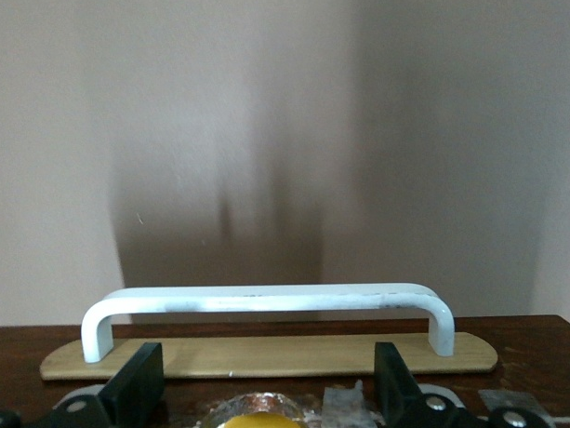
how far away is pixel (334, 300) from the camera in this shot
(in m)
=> Pixel (334, 300) sits about 0.158 m away.
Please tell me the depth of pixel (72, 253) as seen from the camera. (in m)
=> Its depth is about 0.311 m.
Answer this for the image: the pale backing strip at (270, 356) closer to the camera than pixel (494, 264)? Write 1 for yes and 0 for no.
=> 1
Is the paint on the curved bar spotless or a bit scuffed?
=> A bit scuffed
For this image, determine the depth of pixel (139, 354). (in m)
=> It's roughly 0.139 m from the lens.
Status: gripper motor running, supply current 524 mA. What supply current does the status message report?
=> The status message reports a supply current of 524 mA.
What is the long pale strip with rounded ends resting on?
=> It is resting on a dark brown wooden surface.
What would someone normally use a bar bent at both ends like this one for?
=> It is normally gripped to pull open something like a drawer or door.
